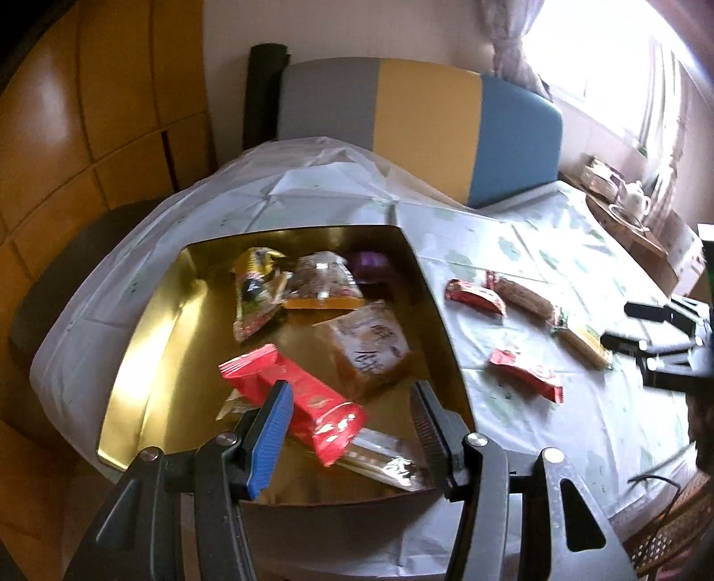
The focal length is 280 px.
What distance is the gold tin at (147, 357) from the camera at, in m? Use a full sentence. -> From the viewpoint of this photo, the gold tin at (147, 357) is 0.213 m away.
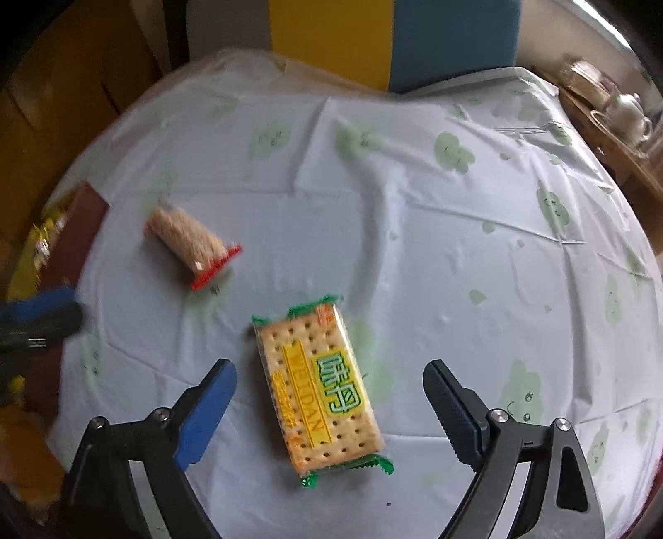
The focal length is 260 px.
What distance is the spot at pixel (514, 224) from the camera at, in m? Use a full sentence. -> From the viewpoint of this photo, the spot at pixel (514, 224) is 0.176 m away.
